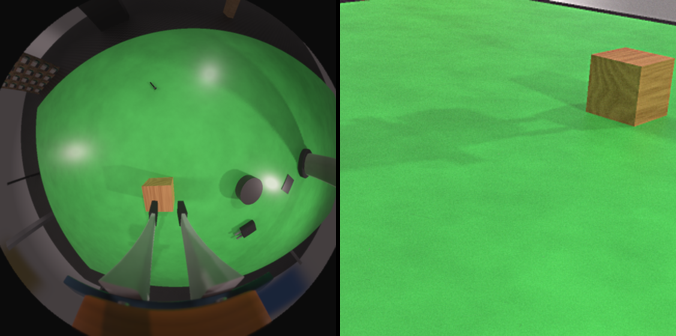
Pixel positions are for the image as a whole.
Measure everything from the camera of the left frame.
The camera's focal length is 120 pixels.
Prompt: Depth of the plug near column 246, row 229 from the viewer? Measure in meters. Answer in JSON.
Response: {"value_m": 0.210}

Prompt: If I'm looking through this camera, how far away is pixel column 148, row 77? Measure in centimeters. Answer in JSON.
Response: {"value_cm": 18.7}

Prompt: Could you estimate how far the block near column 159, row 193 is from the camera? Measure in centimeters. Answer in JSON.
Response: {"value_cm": 18.0}

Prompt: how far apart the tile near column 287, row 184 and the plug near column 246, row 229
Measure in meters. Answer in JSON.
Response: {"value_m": 0.172}

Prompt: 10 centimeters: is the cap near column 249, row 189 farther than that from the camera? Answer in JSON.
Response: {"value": true}

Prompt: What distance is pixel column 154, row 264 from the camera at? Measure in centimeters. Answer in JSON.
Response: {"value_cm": 28.9}

